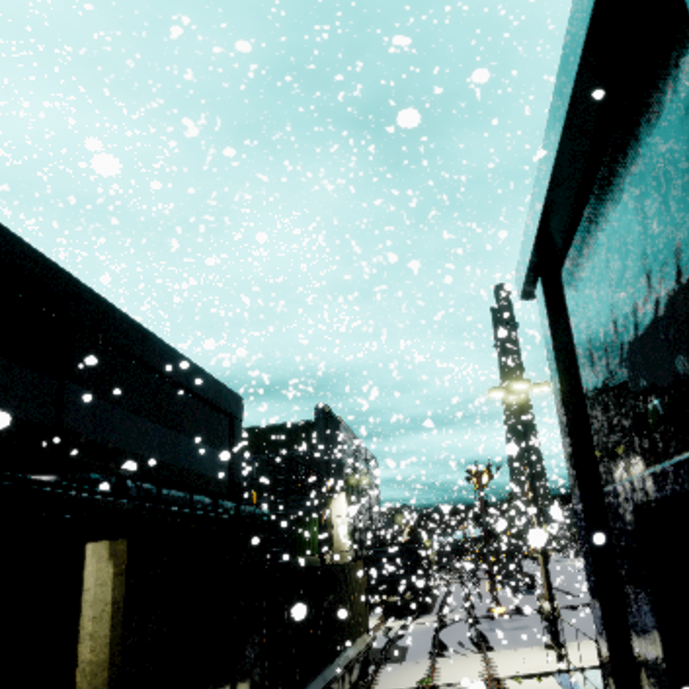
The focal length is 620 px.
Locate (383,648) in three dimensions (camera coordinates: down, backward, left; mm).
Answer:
(15294, -32041, -2106)

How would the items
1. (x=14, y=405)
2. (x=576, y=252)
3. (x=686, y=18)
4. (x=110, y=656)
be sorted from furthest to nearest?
1. (x=14, y=405)
2. (x=576, y=252)
3. (x=110, y=656)
4. (x=686, y=18)

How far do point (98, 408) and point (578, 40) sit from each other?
13685 millimetres

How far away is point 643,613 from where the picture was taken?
10.6 metres

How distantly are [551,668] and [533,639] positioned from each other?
368 inches

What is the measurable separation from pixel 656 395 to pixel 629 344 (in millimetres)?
1245

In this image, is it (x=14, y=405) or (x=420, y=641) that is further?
(x=420, y=641)

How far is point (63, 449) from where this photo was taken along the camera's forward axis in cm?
1449

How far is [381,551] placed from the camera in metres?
46.1

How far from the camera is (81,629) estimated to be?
10.9 m

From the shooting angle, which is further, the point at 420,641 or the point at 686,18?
the point at 420,641

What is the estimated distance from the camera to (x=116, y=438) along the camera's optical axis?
17.1 meters

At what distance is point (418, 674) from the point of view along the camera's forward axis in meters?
23.1

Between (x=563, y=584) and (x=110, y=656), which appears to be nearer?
(x=110, y=656)

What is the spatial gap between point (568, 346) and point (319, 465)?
36.0 meters

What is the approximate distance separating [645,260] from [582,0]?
140 inches

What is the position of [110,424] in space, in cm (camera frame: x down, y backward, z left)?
(198, -1690, 576)

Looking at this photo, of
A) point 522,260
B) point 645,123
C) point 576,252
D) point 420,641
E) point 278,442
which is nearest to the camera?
point 645,123

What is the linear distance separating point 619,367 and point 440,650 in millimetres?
22061

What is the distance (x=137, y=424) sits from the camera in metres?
18.3

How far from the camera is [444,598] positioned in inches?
2365

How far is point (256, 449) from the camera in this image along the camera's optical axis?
50.5 m

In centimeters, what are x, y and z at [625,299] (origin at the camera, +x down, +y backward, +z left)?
(-73, -954, -455)
